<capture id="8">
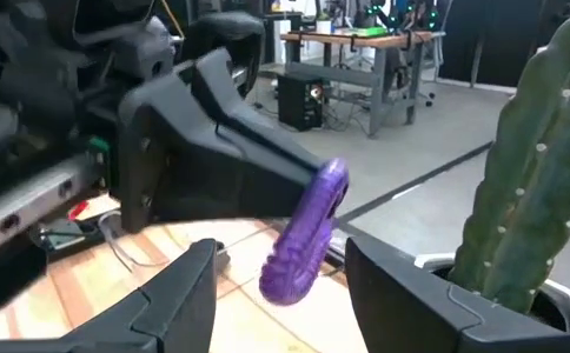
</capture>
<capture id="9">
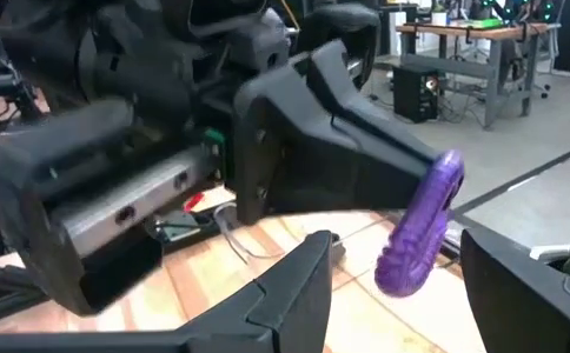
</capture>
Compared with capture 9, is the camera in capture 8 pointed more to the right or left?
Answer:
Right.
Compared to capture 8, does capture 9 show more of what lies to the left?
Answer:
Yes.
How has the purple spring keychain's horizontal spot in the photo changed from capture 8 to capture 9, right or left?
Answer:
Right.
